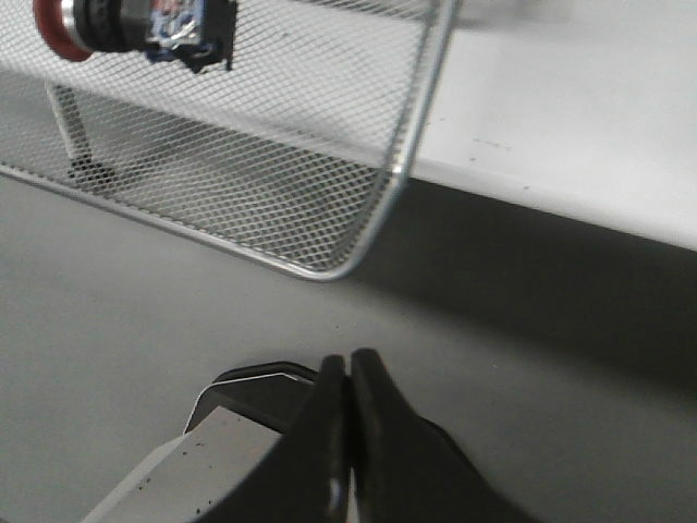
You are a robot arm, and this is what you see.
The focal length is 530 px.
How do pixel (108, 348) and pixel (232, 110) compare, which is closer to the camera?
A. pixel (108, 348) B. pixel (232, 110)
B.
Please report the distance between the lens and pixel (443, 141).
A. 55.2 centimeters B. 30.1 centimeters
B.
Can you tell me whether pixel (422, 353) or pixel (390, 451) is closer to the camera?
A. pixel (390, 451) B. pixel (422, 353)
A.
